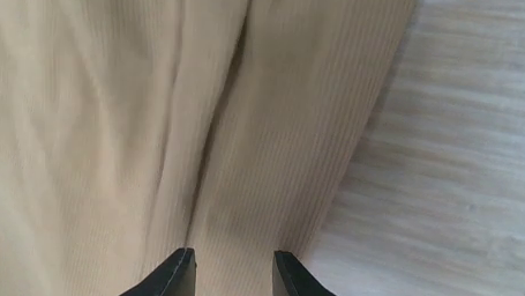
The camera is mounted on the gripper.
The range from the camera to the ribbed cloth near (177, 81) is 6 in.
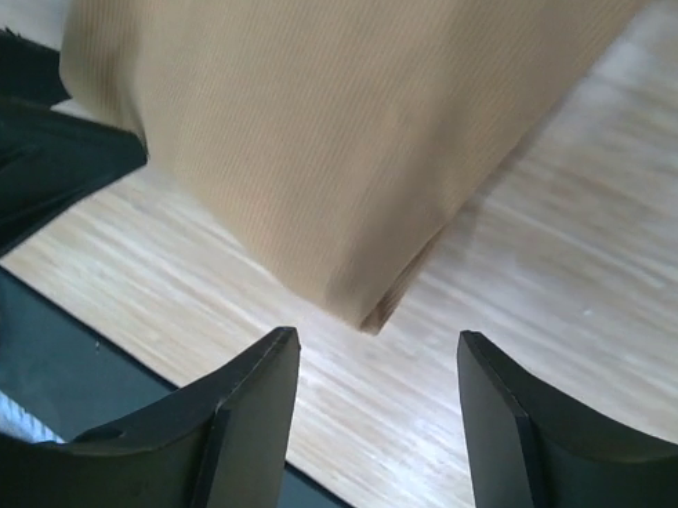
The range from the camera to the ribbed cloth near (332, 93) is 7 in.
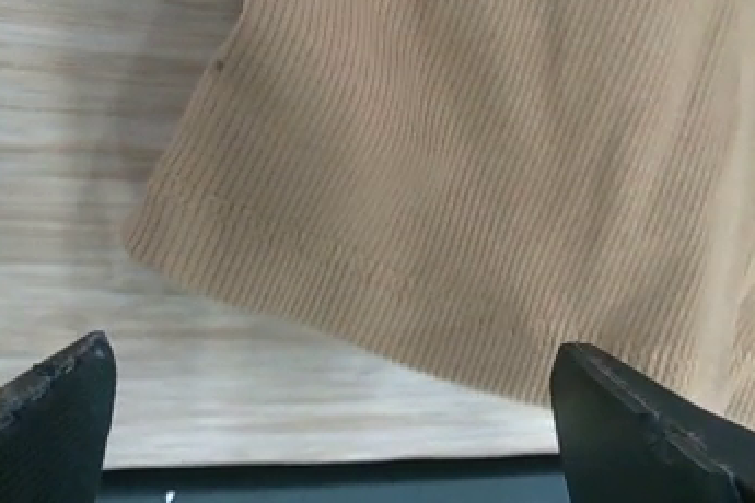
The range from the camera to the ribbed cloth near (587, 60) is 7 in.
